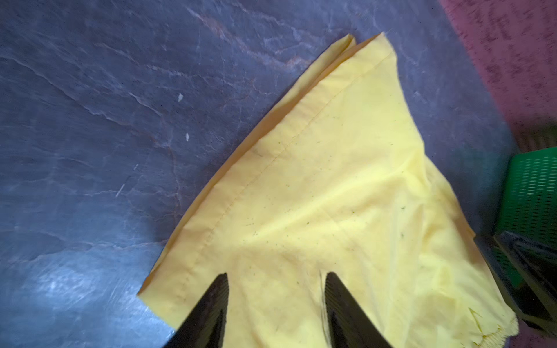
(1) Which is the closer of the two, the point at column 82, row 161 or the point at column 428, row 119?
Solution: point at column 82, row 161
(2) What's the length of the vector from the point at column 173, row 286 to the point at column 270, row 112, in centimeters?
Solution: 15.0
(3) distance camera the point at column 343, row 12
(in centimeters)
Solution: 22.8
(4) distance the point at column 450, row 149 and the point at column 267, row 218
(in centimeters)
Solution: 36.7
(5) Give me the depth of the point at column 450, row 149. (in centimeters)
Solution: 34.6
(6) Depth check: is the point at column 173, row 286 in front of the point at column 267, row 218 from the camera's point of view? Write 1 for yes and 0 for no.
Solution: 1
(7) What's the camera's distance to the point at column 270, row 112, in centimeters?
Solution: 18.8
